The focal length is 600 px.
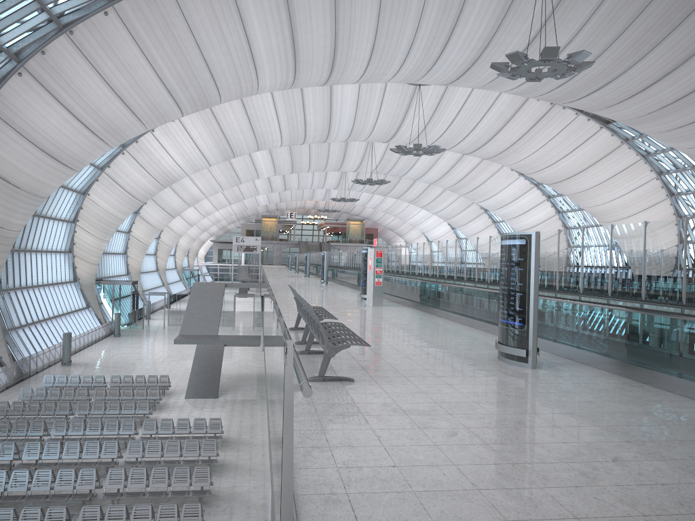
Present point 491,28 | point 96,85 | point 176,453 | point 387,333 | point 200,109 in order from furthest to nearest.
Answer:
1. point 200,109
2. point 491,28
3. point 96,85
4. point 176,453
5. point 387,333

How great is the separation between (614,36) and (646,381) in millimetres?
26637

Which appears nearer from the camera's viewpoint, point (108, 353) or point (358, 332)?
point (358, 332)

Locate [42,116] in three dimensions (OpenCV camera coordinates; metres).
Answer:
(-13.31, -6.29, 26.25)

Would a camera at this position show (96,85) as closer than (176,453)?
No

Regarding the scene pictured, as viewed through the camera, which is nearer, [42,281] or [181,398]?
[181,398]

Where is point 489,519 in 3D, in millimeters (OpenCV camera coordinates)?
(790, 1439, 3344)

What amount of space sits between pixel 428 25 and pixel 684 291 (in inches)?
889

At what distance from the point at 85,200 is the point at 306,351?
131ft

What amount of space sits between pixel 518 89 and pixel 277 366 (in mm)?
35663

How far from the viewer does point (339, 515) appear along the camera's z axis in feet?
11.0

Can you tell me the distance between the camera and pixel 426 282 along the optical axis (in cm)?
1748

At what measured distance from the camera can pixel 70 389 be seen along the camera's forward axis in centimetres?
2458

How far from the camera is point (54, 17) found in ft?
74.0

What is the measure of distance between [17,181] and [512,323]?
87.4ft

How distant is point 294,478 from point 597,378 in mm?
5145

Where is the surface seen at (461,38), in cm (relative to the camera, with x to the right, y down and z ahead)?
(557, -1088, 2947)

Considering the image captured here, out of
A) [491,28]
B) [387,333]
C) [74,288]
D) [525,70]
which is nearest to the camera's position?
[387,333]

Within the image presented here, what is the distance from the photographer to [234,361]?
36785mm

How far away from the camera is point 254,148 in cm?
4947

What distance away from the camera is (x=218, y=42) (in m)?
26.9

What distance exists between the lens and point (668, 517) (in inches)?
135

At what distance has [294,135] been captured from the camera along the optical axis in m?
48.4
